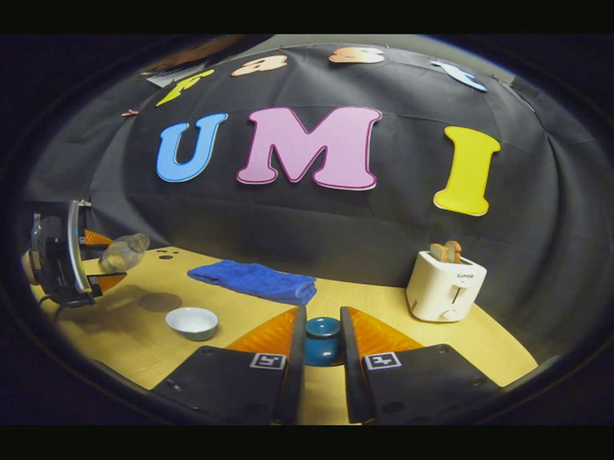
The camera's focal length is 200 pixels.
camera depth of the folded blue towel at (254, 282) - 46 cm
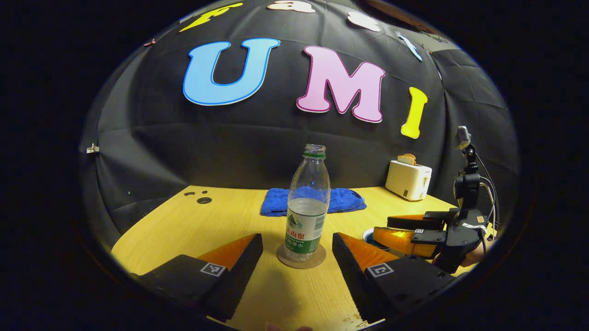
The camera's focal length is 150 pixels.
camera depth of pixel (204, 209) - 34 cm
